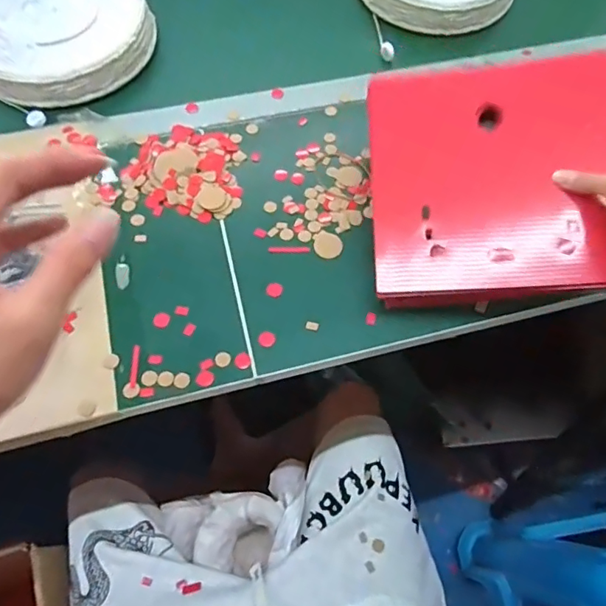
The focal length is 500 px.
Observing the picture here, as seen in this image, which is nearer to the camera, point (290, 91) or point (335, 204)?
point (335, 204)

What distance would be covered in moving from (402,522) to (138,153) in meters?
0.514

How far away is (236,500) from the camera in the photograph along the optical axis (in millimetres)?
606

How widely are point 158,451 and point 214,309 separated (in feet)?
1.578

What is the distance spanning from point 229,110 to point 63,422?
371mm

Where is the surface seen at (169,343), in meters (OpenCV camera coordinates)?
(-0.120, 0.037, 0.464)

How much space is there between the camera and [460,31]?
636mm

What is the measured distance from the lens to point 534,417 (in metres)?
0.953

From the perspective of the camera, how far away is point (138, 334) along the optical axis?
0.467m

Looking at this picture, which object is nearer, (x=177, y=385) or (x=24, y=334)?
(x=24, y=334)

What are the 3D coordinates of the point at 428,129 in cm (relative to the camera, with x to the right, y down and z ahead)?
(11.9, -16.4, 47.5)

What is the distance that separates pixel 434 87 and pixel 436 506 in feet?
2.891

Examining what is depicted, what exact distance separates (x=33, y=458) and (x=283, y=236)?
0.551 m

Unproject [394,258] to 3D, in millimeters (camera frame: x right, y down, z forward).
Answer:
(82, -40, 449)

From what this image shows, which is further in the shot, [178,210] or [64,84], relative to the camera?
[64,84]

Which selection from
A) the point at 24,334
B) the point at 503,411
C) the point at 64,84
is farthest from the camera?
the point at 503,411

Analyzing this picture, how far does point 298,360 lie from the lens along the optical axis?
45.5 cm

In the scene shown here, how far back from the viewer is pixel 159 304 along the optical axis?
1.581ft

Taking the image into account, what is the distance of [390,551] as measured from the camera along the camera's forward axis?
554mm

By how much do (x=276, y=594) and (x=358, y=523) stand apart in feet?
0.378

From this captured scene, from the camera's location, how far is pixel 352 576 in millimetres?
533

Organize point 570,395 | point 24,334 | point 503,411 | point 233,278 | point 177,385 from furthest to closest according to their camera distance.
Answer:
point 503,411 > point 570,395 > point 233,278 > point 177,385 > point 24,334

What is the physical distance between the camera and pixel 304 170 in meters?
0.551
